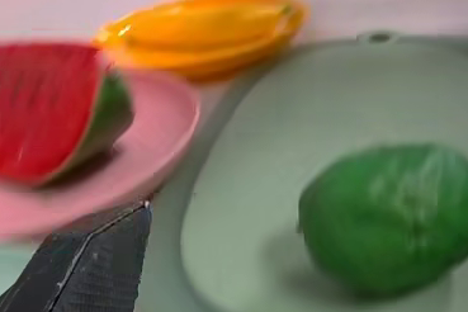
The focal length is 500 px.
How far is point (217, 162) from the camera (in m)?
0.282
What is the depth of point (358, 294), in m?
0.192
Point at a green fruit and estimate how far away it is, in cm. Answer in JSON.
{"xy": [392, 216], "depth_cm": 16.4}
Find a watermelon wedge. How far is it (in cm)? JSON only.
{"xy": [28, 109], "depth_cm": 26.9}
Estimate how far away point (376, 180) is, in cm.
16.8
